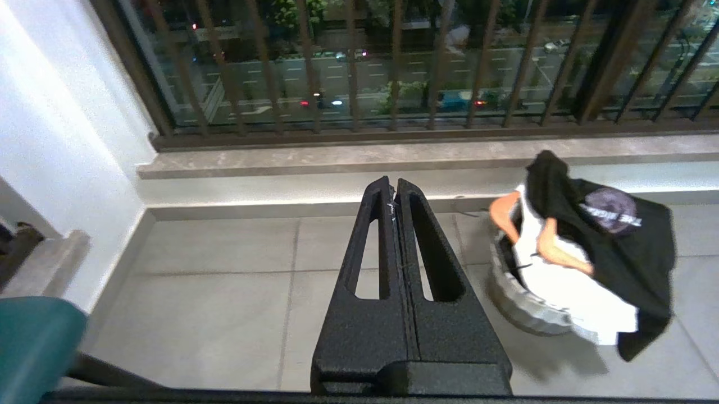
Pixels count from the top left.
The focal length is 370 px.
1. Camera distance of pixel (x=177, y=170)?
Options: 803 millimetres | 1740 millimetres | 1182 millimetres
1182 millimetres
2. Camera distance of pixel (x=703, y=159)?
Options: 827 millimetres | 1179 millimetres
1179 millimetres
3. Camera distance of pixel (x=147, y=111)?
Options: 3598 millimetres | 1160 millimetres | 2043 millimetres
1160 millimetres
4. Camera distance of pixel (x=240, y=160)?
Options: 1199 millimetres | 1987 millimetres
1199 millimetres
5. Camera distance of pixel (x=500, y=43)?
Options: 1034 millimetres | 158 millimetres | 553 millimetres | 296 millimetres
1034 millimetres
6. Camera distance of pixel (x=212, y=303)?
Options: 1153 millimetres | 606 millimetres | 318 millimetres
1153 millimetres
